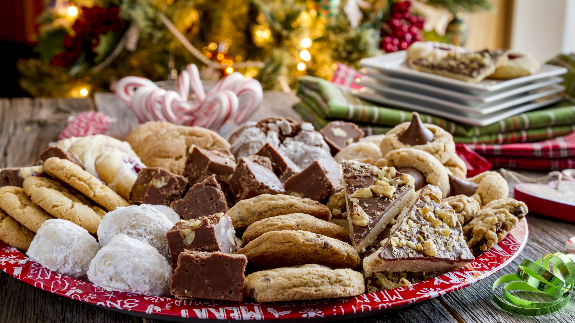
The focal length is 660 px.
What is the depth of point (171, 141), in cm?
45.6
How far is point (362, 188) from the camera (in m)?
0.36
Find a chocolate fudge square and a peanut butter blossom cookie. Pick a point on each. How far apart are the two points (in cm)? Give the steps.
Chocolate fudge square: at (209, 276), depth ≈ 31.3 cm
Peanut butter blossom cookie: at (419, 139), depth ≈ 42.3 cm
Gap in the image plane ≈ 13.9 cm
Depth gap = 42.3 - 31.3 = 11.0 cm
Straight-line distance = √(gap in the image plane² + depth gap²) = √(13.9² + 11.0²) = 17.7 cm
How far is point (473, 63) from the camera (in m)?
0.55
